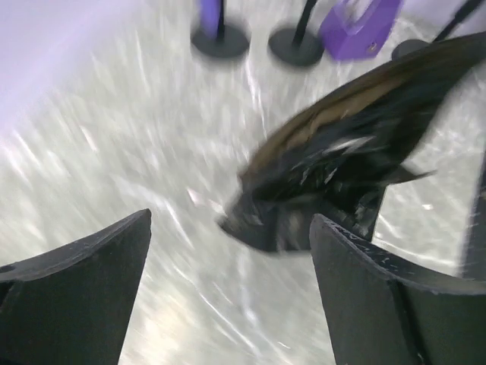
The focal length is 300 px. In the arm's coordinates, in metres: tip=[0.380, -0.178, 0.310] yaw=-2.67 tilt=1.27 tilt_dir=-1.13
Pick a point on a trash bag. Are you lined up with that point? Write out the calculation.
Trash bag: pixel (329, 163)
Going straight down, the gripper lands at: (223, 274)
Error right in the image ~ 0.091 m
Error up in the image ~ 0.080 m
Image right, in the arm's axes = (cos(yaw), sin(yaw)) = (cos(-2.67), sin(-2.67)) = (-0.891, -0.454)
Image up, in the arm's axes = (-sin(yaw), cos(yaw)) = (0.454, -0.891)
Move = error right * image right + error up * image up = 0.091 * (-0.891, -0.454) + 0.080 * (0.454, -0.891) = (-0.045, -0.113) m
Goal = tip + move = (0.380, -0.178) + (-0.045, -0.113) = (0.335, -0.291) m
Distance to move = sqrt((-0.045)**2 + (-0.113)**2) = 0.122 m
Lined up (within 0.02 m)? 0.122 >= 0.02, so no
